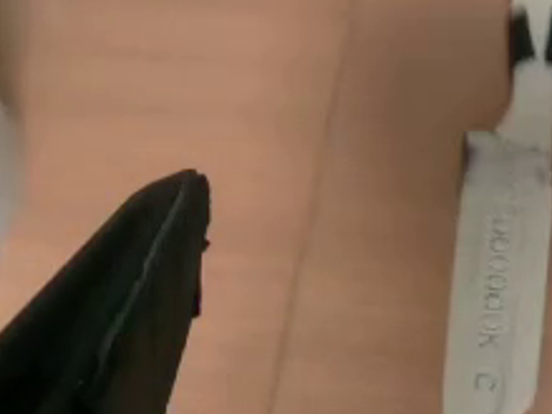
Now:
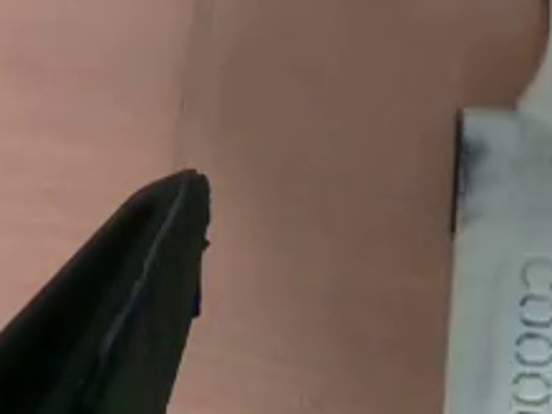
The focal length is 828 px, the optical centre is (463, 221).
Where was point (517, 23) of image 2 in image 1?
[497, 96]
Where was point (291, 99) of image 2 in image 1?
[374, 134]
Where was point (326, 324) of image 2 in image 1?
[390, 245]
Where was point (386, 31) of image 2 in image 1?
[426, 100]
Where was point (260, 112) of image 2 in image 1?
[358, 141]
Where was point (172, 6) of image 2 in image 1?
[313, 89]
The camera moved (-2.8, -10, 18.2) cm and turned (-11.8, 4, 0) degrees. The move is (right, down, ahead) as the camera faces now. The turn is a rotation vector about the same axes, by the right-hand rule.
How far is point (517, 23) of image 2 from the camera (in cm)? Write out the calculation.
Same point in image 1: (497, 96)
Lens distortion: small
Without the rotation = (497, 96) rotated by (11.8, -4, 0) degrees = (439, -87)
Shift in y = -87 - 23 = -110 px
Pixels from centre = -87 - 221 = -308 px
Depth = (focal length * move down - pixels from centre * move ahead) / shift = (828 * (-10) - (-308) * 18.2) / (-110) = (-8280 - (-5605.6)) / (-110) = -2674.4 / (-110) = 24.3 cm
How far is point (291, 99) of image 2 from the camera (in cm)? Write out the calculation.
Same point in image 1: (374, 134)
Lens distortion: small
Without the rotation = (374, 134) rotated by (11.8, -4, 0) degrees = (309, -47)
Shift in y = -47 - 99 = -146 px
Pixels from centre = -47 - 221 = -268 px
Depth = (focal length * move down - pixels from centre * move ahead) / shift = (828 * (-10) - (-268) * 18.2) / (-146) = (-8280 - (-4877.6)) / (-146) = -3402.4 / (-146) = 23.3 cm
